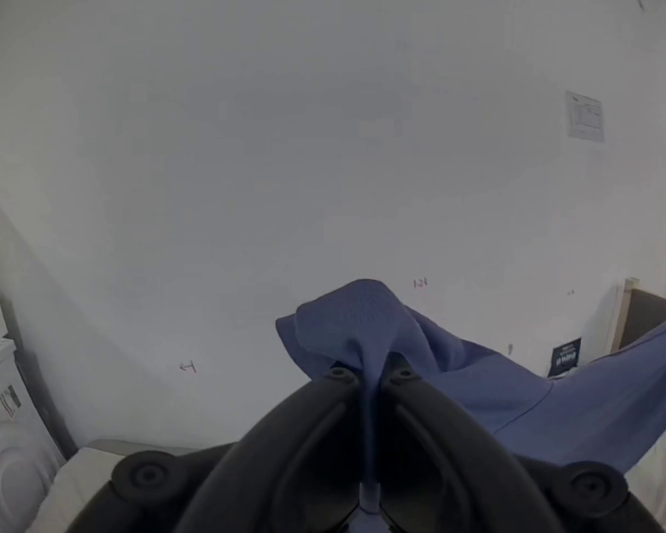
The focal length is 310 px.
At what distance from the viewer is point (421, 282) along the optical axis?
0.79 m

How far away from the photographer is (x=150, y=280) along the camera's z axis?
2.335ft

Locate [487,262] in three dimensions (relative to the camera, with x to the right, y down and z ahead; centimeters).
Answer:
(43.5, -0.3, 80.5)

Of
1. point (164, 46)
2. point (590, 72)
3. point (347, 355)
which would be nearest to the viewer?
point (347, 355)

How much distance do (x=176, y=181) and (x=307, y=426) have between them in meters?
0.73

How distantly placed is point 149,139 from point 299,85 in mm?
389

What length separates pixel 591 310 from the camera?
3.036 ft

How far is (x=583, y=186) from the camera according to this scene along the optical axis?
2.602 feet

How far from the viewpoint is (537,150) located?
2.438ft

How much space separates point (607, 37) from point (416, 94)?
1003mm

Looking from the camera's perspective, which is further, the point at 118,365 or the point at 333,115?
the point at 118,365

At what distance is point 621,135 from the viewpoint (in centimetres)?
76.3

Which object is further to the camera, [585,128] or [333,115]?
[585,128]

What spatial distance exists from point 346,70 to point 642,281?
154.9 centimetres

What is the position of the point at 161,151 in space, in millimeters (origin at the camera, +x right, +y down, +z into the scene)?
(-418, -255, 640)

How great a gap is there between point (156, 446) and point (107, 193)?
776 millimetres

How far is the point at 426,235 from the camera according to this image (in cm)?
76.2

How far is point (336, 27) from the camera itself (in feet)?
1.99

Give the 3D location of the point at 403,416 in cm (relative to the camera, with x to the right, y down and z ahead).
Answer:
(1.8, 4.2, 7.9)

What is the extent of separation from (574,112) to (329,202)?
2.894 ft

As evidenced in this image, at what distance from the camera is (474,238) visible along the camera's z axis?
30.77 inches

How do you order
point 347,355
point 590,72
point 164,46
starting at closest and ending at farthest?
point 347,355
point 164,46
point 590,72
